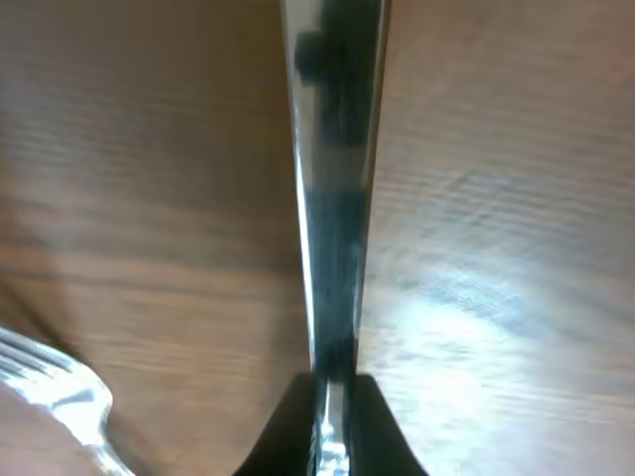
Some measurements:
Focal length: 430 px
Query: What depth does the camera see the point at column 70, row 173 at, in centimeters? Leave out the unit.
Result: 10.1
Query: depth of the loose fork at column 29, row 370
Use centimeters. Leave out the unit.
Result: 13.0
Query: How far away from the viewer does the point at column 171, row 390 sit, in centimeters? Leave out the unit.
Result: 13.1
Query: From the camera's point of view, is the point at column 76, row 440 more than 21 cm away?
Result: No.
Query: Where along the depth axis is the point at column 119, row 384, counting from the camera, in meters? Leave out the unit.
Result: 0.131
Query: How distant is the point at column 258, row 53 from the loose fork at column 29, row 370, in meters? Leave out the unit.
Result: 0.115
